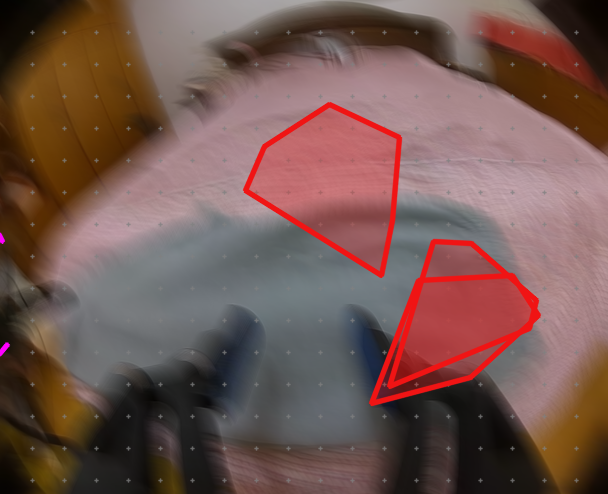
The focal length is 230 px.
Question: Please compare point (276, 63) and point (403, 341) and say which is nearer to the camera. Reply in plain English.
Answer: Point (403, 341), I think.

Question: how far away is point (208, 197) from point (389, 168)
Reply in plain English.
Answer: Approximately 9.0 in.

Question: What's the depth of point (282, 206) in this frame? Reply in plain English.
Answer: It's about 9.2 in away.

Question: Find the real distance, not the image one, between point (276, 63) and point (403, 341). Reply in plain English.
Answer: About 76.5 in, straight-line.

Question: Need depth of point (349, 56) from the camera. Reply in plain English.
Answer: I'd estimate 51.3 in.

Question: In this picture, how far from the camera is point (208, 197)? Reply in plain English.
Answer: Roughly 11.3 in.

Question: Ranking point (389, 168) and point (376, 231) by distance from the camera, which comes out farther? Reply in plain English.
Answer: Farther: point (389, 168)

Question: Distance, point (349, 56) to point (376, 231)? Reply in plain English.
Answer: That's roughly 75.6 in.

